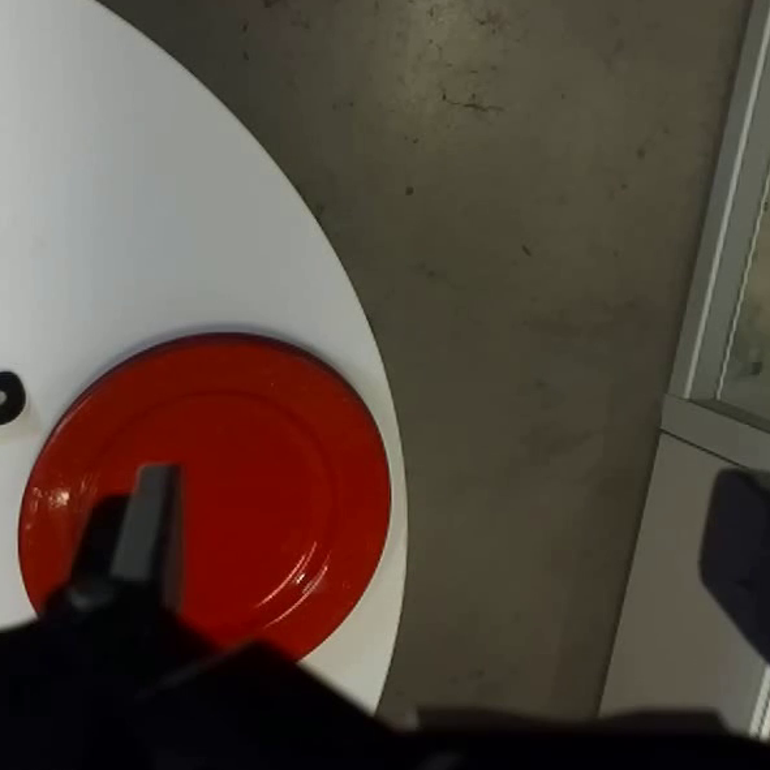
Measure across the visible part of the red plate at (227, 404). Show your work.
Real span ≈ 21.4 cm
Edges: (40, 452), (387, 518)
Apparent span = √((387 - 40)² + (518 - 452)²) = 353 px
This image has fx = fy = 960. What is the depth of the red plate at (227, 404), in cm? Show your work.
Distance from the camera = focal length · real span / apparent span = 960 · 21.4 / 353 = 58.2 cm
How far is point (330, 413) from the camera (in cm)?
58.4
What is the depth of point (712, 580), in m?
0.159
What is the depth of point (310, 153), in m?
1.296
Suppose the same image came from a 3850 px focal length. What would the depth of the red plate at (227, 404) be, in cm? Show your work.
Distance from the camera = focal length · real span / apparent span = 3850 · 21.4 / 353 = 233.4 cm
